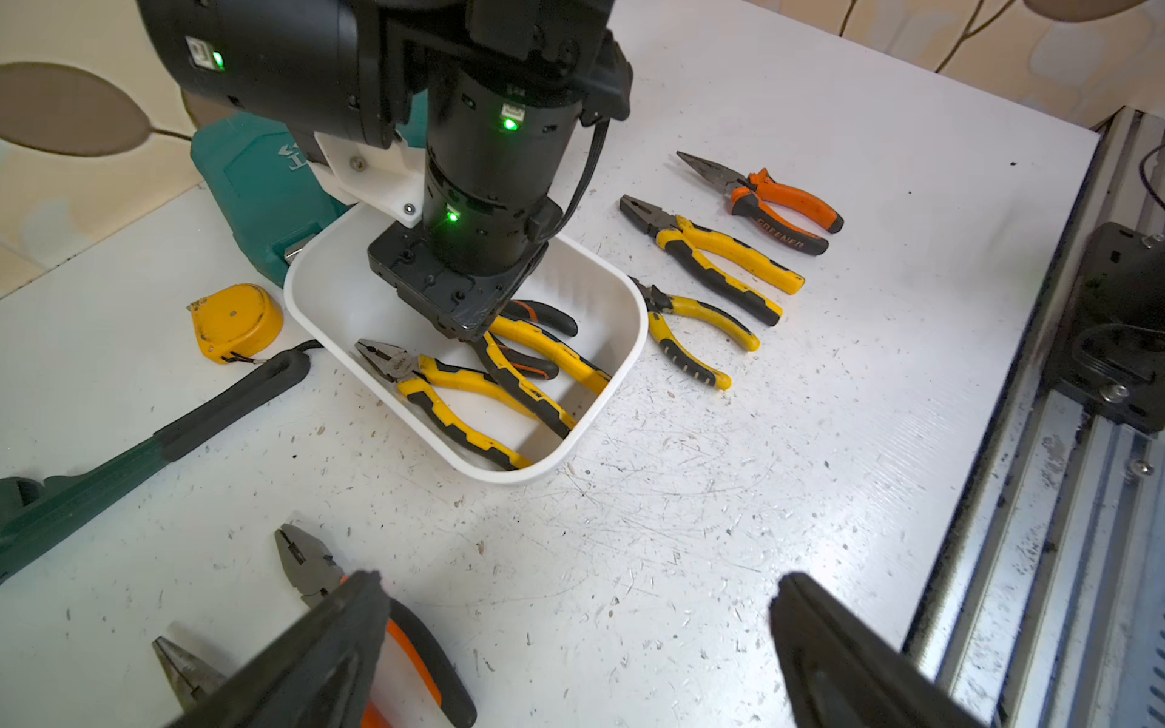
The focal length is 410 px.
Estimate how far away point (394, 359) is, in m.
0.31
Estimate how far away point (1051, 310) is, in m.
0.34
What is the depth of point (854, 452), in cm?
29.3
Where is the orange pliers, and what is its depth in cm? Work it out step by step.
Position in the image: (750, 190)
Edge pixels: (744, 216), (768, 173)
Apparent size = √((768 - 744)² + (216 - 173)²) = 49 px
Physical size ≈ 4.4 cm
Depth = focal length · physical size / apparent size = 410 · 4.4 / 49 = 36.8 cm
